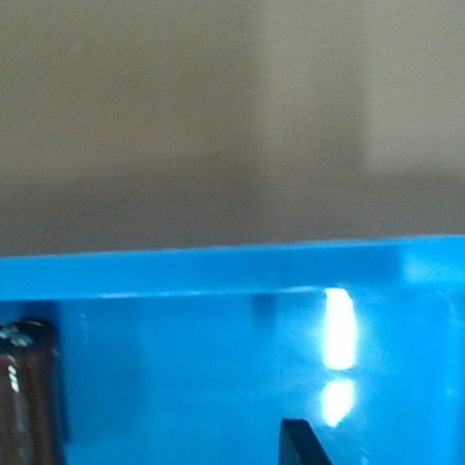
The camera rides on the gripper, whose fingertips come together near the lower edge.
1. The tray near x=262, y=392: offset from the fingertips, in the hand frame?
right 1.9 inches, up 0.3 inches, forward 1.1 inches
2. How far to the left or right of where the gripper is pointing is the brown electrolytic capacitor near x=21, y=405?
left 1.4 inches
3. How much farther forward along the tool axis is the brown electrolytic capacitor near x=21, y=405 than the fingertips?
0.8 inches
